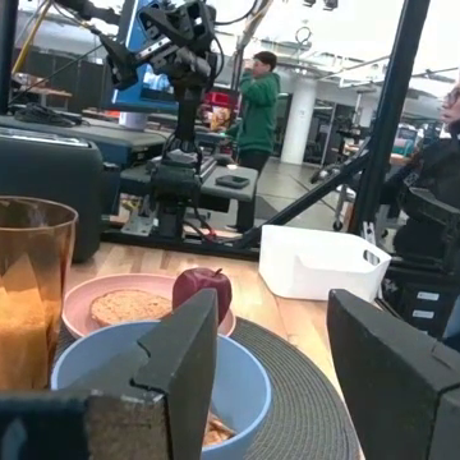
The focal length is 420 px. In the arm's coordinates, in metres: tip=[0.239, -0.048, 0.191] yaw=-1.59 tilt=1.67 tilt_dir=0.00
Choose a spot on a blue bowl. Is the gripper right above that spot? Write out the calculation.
Blue bowl: pixel (242, 389)
Going straight down, the gripper lands: below the picture
Offset right in the picture ≈ 0.022 m
Offset up in the picture ≈ 0.186 m
Picture right, in the arm's axes = (cos(yaw), sin(yaw)) = (cos(-1.59), sin(-1.59)) = (-0.019, -1.000)
Picture up, in the arm's axes = (-sin(yaw), cos(yaw)) = (1.000, -0.019)
Move = offset right × picture right + offset up × picture up = 0.022 × (-0.019, -1.000) + 0.186 × (1.000, -0.019) = (0.186, -0.026) m
Goal = tip + move = (0.239, -0.048) + (0.186, -0.026) = (0.425, -0.074) m
Length of the move = √(0.186² + (-0.026)²) = 0.188 m
Lined up (within 0.02 m)? 0.188 ≥ 0.02, so no
